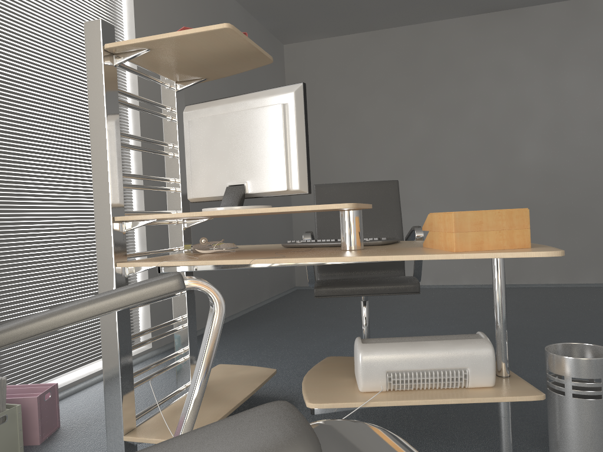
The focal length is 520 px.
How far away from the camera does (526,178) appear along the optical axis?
5608 mm

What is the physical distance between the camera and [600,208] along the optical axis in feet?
17.7

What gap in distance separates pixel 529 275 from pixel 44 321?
5.74m

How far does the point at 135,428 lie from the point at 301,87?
1324 mm

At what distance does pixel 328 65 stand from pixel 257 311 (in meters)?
3.09

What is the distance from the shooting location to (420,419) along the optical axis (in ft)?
7.04

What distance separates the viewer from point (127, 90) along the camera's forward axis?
11.3ft

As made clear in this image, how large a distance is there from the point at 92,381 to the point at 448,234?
2.22 meters

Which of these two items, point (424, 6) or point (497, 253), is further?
point (424, 6)

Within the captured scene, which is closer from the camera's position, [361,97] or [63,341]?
[63,341]

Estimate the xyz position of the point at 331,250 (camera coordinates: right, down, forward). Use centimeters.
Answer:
(11, 9, 186)

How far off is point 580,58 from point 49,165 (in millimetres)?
5198

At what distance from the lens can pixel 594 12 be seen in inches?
212

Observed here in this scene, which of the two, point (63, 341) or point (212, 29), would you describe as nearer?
point (212, 29)

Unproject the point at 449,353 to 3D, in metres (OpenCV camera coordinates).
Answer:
(0.46, 0.40, 1.64)

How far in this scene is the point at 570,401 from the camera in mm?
1663

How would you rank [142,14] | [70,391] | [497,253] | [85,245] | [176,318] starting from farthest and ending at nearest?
[142,14] → [85,245] → [70,391] → [176,318] → [497,253]

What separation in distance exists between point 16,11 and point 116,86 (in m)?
1.21

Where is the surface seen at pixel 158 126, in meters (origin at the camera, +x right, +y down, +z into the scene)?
(-1.00, -0.69, 3.64)

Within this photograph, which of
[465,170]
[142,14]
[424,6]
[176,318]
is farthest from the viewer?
[465,170]

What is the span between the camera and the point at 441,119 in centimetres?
585

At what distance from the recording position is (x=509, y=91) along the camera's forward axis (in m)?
5.64

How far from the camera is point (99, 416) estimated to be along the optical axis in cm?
237
